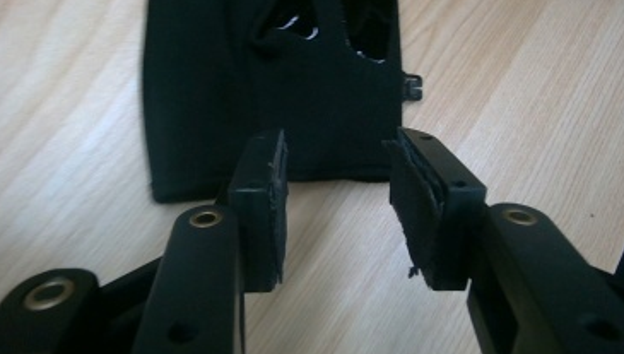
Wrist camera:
> From pixel (424, 112), how far is pixel (594, 91), in centimetres?
About 8.6 centimeters.
> Of pixel (594, 91) and pixel (313, 69), which one is farther from the camera?
Pixel (594, 91) sits farther back.
> Distance from camera to the cloth located at (272, 72): does it exceed 30 centimeters? (Y/N)
N
> Is pixel (358, 151) less than 30 centimeters away from where the picture was taken? (Y/N)
Y
> Tell me if pixel (424, 112) is beyond 23 centimeters from the camera. (Y/N)
N
> Is pixel (549, 123) farther from the camera than pixel (313, 267), or is it the other way around?
Pixel (549, 123), by depth.
> What is the distance between the camera and pixel (464, 192), in centimetres?
Its depth is about 7.6 centimeters.
